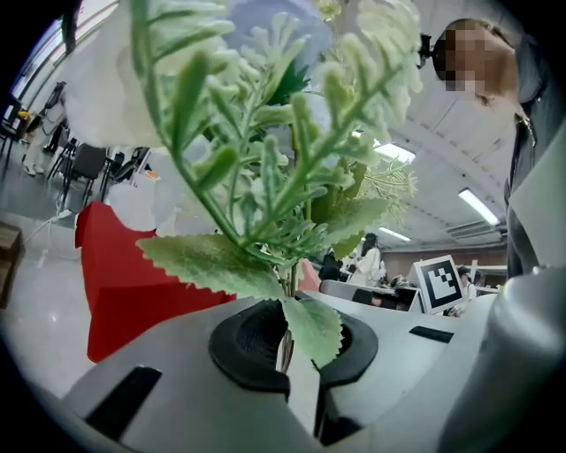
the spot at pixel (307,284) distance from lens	59.0 in
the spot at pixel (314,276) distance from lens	59.4 in
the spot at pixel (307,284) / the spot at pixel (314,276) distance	5.0 in
